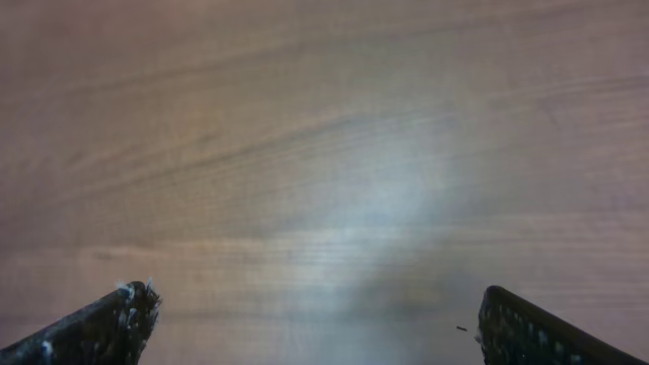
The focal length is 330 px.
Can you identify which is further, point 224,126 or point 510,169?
point 224,126

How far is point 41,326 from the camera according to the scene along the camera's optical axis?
0.385m

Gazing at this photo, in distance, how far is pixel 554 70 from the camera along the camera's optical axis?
0.317 meters

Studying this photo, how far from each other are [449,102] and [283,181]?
7.47 inches

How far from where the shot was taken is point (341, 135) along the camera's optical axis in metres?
0.350

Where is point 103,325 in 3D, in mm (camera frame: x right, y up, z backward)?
(-48, -32, -72)

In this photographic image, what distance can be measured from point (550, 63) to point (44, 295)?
0.616 meters

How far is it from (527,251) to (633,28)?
0.235 m

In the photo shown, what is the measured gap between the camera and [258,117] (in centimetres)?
37.4

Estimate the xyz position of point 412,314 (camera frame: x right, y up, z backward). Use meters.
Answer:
(0.085, -0.125, -0.306)

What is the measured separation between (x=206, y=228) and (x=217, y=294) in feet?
0.235

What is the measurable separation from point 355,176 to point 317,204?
1.89 inches

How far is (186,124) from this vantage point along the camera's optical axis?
39.2 cm

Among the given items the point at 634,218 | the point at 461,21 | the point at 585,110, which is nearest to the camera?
the point at 634,218

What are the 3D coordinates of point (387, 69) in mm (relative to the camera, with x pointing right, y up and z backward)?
(71, 119, -352)

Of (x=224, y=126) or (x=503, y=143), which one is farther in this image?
(x=224, y=126)

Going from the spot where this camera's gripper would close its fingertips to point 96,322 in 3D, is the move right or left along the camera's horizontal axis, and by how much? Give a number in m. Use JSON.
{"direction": "left", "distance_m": 0.049}

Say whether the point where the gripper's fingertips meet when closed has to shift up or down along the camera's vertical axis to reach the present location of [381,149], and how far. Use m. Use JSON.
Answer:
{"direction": "up", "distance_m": 0.067}

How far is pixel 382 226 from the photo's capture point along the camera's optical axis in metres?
0.325

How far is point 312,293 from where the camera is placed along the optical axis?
328 mm

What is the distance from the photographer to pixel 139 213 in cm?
38.4

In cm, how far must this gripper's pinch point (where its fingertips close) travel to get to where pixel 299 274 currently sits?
24.7

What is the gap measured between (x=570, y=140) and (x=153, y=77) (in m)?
0.467

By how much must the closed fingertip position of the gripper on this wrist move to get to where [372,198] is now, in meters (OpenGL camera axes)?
(0.052, 0.017, -0.237)

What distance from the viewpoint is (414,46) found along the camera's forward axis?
35.0 centimetres

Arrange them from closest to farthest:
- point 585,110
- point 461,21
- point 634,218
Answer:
point 634,218
point 585,110
point 461,21
